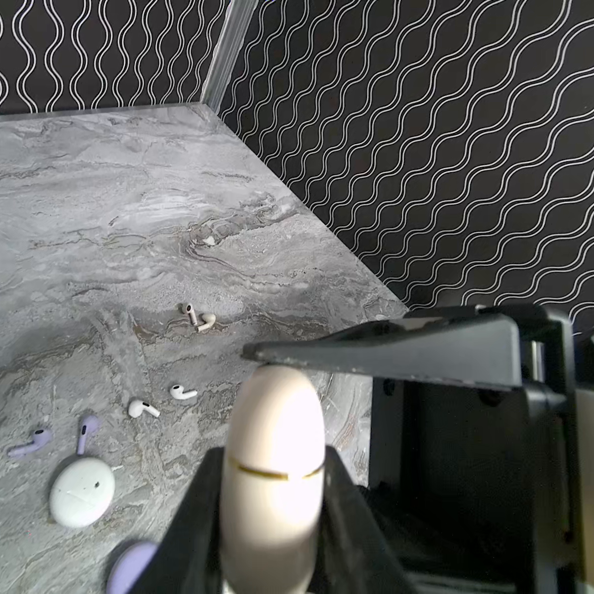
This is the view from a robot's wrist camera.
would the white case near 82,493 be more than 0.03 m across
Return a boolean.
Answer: True
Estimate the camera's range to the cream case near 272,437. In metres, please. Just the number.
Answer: 0.067
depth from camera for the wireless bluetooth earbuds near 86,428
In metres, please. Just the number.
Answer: 0.320
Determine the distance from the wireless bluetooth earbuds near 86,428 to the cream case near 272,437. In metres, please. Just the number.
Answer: 0.329
